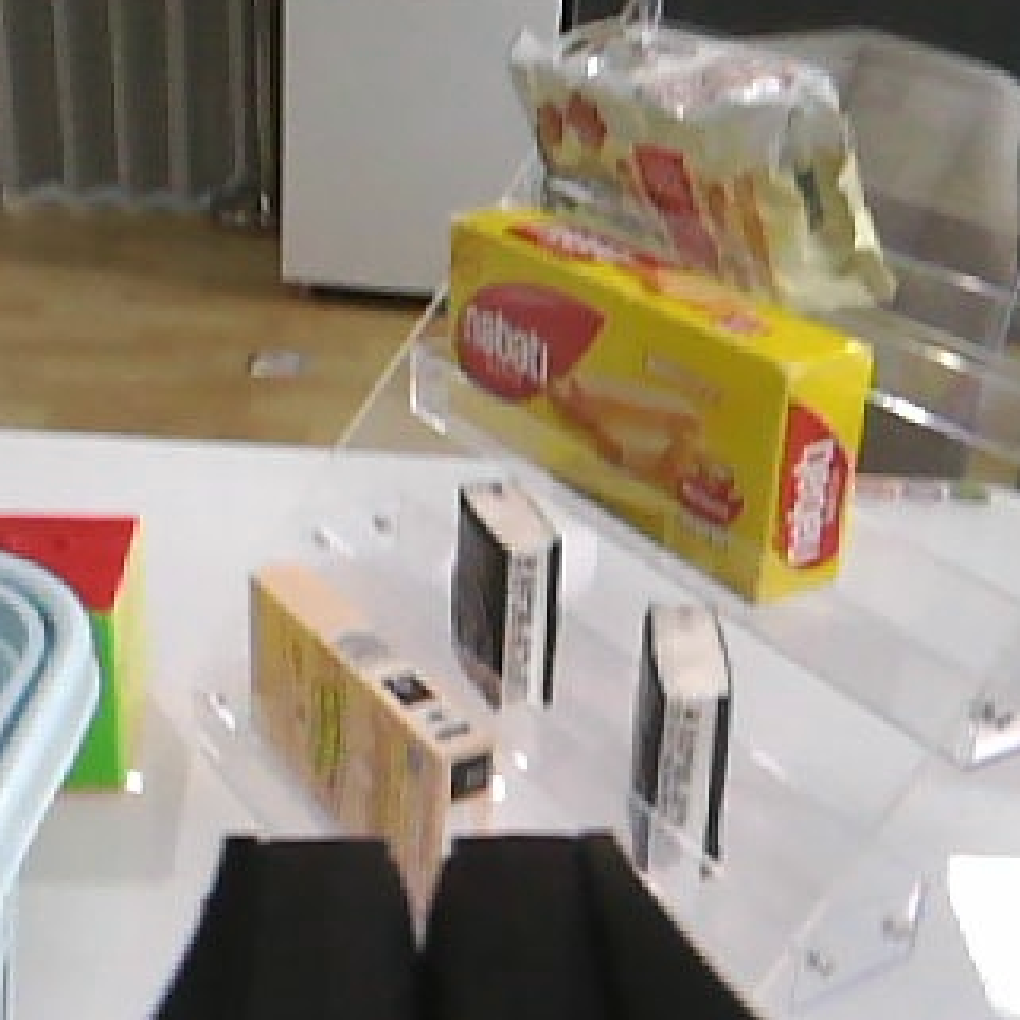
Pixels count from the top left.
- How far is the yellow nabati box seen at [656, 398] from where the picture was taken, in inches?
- 21.2 inches or so.
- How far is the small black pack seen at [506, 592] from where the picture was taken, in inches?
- 22.0 inches or so.
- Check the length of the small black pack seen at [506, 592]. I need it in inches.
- I'd say 3.3 inches.
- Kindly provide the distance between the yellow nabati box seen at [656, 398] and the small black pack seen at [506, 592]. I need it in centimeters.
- Close to 8.6 centimeters.
